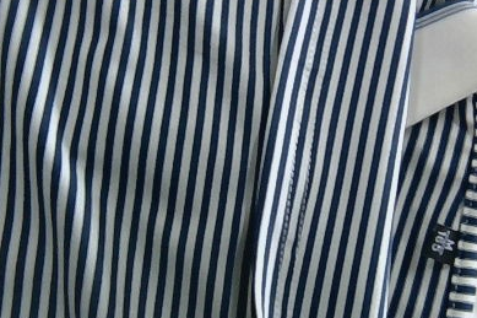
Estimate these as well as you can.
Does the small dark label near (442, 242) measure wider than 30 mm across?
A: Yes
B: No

B

